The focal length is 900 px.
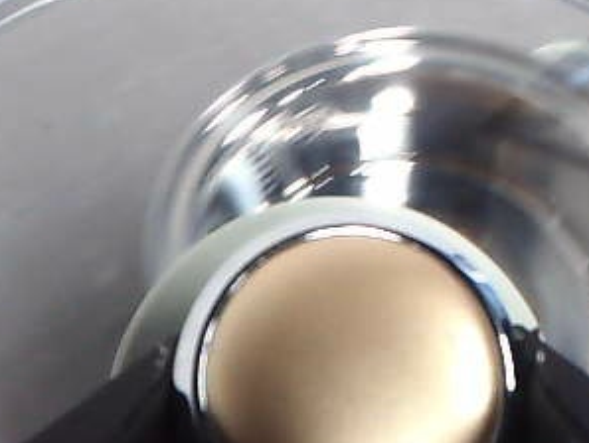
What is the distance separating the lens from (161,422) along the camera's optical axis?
109 mm

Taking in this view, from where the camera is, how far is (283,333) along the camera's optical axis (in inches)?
4.45

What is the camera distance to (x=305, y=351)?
11.2 centimetres

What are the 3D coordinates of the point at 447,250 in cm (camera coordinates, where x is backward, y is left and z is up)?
(-11.9, -2.0, -0.4)

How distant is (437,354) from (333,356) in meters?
0.01

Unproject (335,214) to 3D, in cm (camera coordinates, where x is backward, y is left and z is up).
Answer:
(-12.2, -0.6, 0.1)

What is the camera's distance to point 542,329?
21.0 centimetres

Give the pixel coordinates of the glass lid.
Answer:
[0, 196]

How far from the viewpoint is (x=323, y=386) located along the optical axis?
0.11 meters

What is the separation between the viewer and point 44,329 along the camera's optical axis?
439 millimetres

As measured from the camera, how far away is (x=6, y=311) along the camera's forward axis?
17.26 inches

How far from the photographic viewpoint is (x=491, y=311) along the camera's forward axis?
0.378 feet
